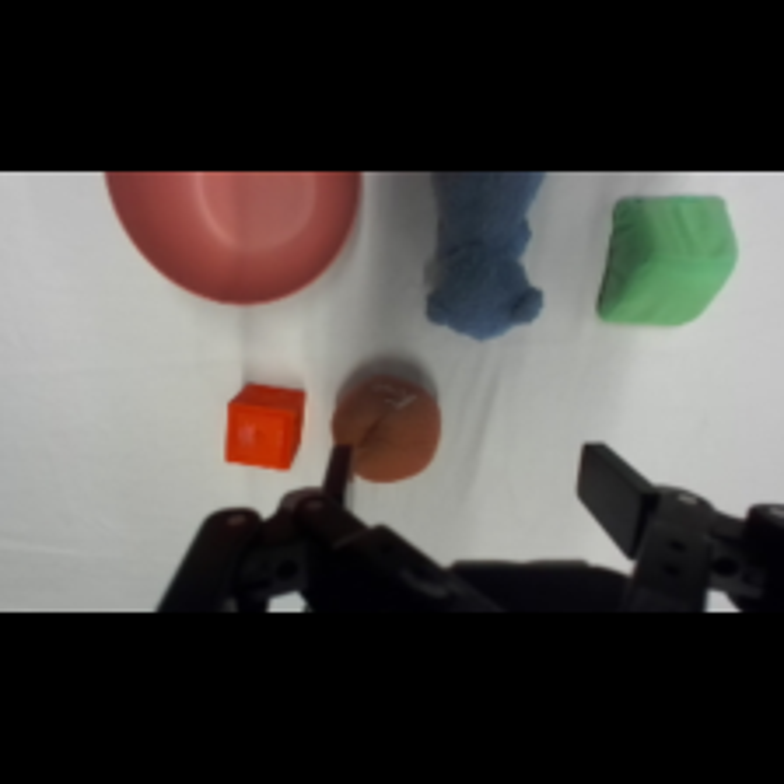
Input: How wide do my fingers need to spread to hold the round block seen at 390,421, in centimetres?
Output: About 8.6 cm.
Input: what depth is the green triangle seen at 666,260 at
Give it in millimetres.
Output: Close to 302 mm.
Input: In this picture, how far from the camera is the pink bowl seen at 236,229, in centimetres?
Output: 34.7 cm or so.
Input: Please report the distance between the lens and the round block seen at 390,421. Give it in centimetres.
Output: That's 33.3 cm.
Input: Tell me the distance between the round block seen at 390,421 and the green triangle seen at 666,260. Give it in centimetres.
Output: It comes to 23.2 cm.
